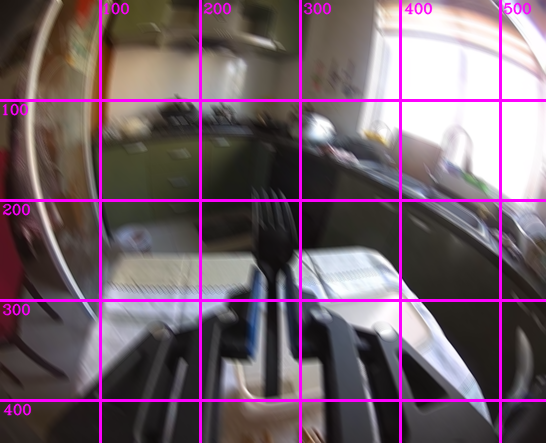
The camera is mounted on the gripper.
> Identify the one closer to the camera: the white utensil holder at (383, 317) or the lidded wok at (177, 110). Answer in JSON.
{"value": "white utensil holder"}
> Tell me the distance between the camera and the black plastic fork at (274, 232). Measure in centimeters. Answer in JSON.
{"value_cm": 11.7}
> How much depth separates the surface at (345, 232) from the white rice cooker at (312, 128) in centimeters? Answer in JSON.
{"value_cm": 28.9}
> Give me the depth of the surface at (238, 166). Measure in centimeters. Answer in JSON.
{"value_cm": 168.5}
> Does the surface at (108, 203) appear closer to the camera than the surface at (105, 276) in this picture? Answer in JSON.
{"value": false}
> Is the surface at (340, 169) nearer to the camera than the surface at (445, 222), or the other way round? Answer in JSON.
{"value": "surface at (445, 222)"}
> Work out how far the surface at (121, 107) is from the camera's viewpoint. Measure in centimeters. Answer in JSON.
{"value_cm": 128.7}
